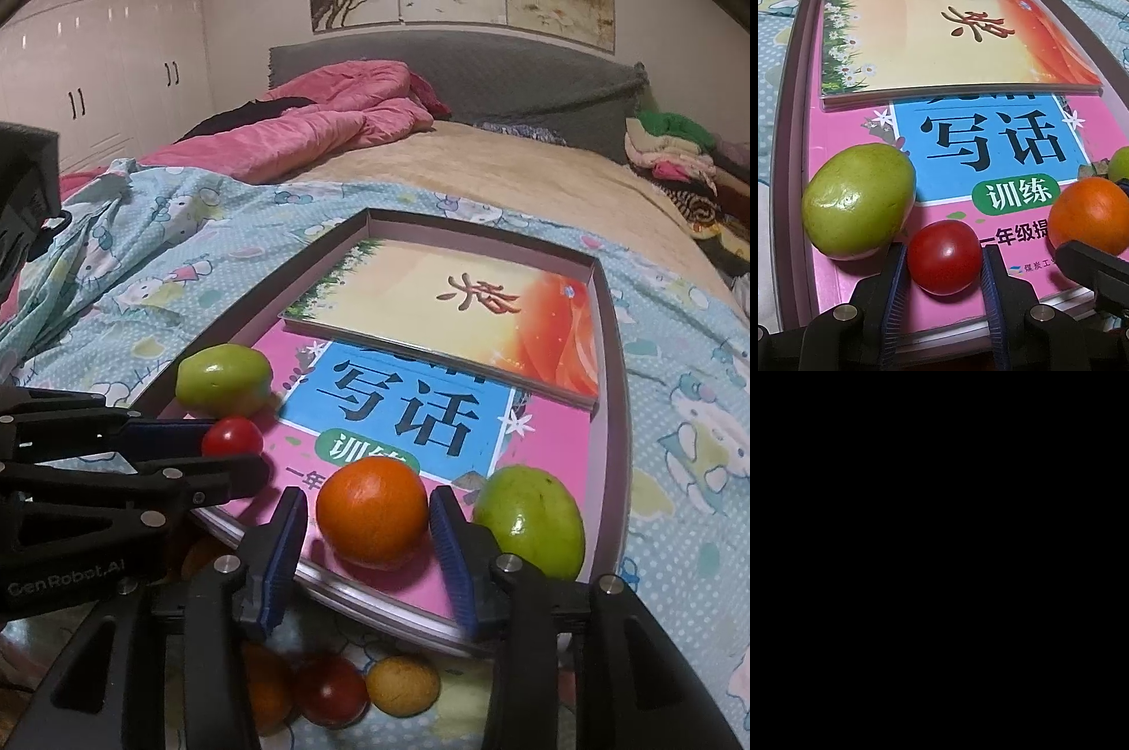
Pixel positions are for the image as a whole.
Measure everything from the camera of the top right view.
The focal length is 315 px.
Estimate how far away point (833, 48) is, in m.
0.183
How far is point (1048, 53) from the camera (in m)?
0.224
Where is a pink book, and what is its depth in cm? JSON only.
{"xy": [1005, 149], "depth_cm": 17.4}
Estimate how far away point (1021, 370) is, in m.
0.065
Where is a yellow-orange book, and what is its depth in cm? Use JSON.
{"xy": [953, 42], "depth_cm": 20.7}
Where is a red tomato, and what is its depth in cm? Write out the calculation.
Pixel: (945, 257)
Edges: (936, 221), (953, 295)
Size in the image = √((953 - 936)² + (295 - 221)²) = 76 px
Physical size ≈ 2.8 cm
Distance = focal length · physical size / size in the image = 315 · 2.8 / 76 = 11.6 cm
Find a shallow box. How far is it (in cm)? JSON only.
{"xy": [790, 108], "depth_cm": 14.0}
